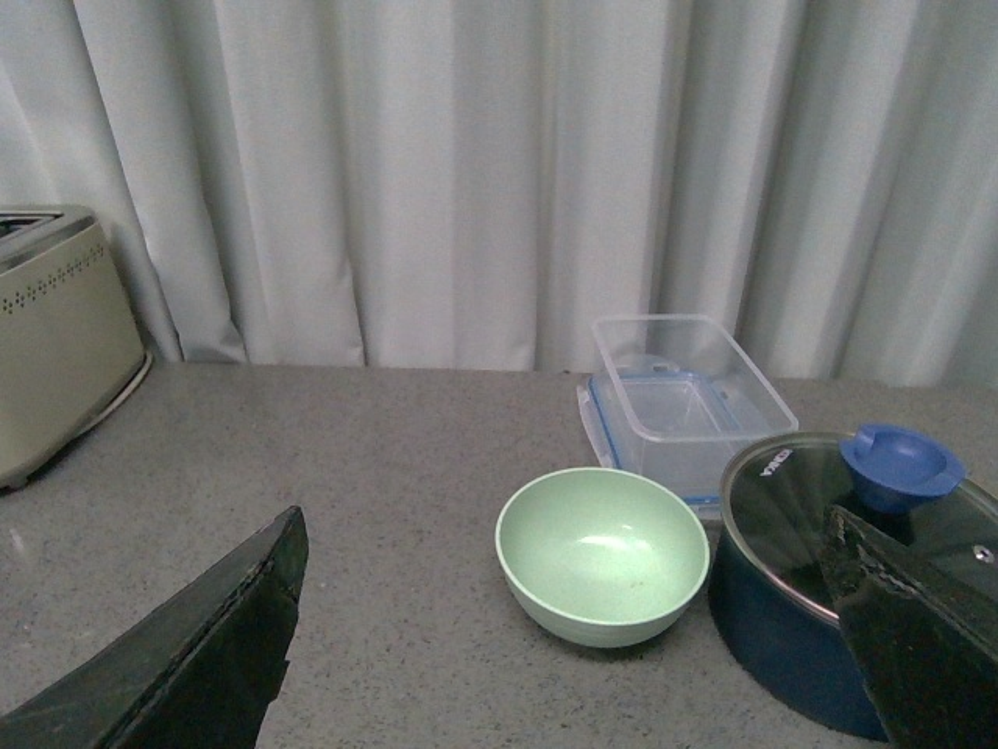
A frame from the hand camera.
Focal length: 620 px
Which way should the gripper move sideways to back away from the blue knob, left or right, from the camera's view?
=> left
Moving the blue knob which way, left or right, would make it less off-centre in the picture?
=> left
